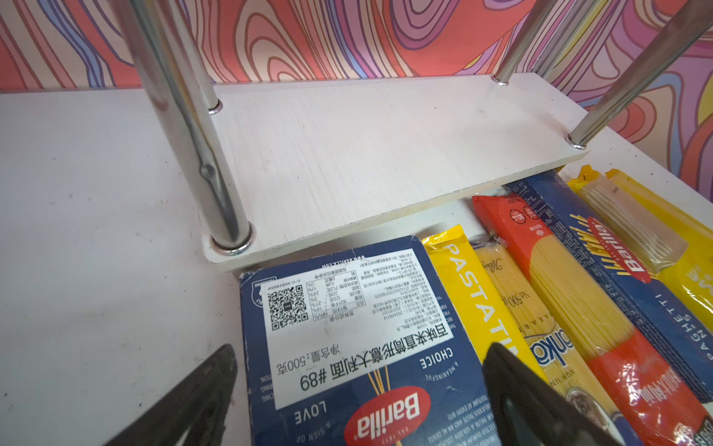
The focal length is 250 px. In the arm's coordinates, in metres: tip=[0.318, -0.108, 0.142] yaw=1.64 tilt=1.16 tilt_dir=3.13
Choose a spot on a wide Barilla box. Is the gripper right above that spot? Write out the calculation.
Wide Barilla box: at (346, 347)
Going straight down, the gripper lands at: (339, 384)
Error right in the image ~ 0.003 m
Error up in the image ~ 0.018 m
Image right, in the arm's axes = (cos(yaw), sin(yaw)) = (cos(1.64), sin(1.64)) = (-0.069, 0.998)
Image up, in the arm's axes = (-sin(yaw), cos(yaw)) = (-0.998, -0.069)
Move = error right * image right + error up * image up = 0.003 * (-0.069, 0.998) + 0.018 * (-0.998, -0.069) = (-0.018, 0.002) m
Target = tip + move = (0.318, -0.108) + (-0.018, 0.002) = (0.300, -0.106) m
Length of the move = sqrt((-0.018)**2 + 0.002**2) = 0.018 m
Lined up (within 0.02 m)? 0.018 < 0.02, so yes
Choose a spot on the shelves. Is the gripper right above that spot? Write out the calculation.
Shelves: at (366, 154)
Going straight down, the gripper lands at: (339, 384)
Error right in the image ~ 0.020 m
Error up in the image ~ 0.199 m
Image right, in the arm's axes = (cos(yaw), sin(yaw)) = (cos(1.64), sin(1.64)) = (-0.069, 0.998)
Image up, in the arm's axes = (-sin(yaw), cos(yaw)) = (-0.998, -0.069)
Move = error right * image right + error up * image up = 0.020 * (-0.069, 0.998) + 0.199 * (-0.998, -0.069) = (-0.200, 0.006) m
Target = tip + move = (0.318, -0.108) + (-0.200, 0.006) = (0.118, -0.102) m
Length of the move = sqrt((-0.200)**2 + 0.006**2) = 0.200 m
Lined up (within 0.02 m)? 0.200 >= 0.02, so no
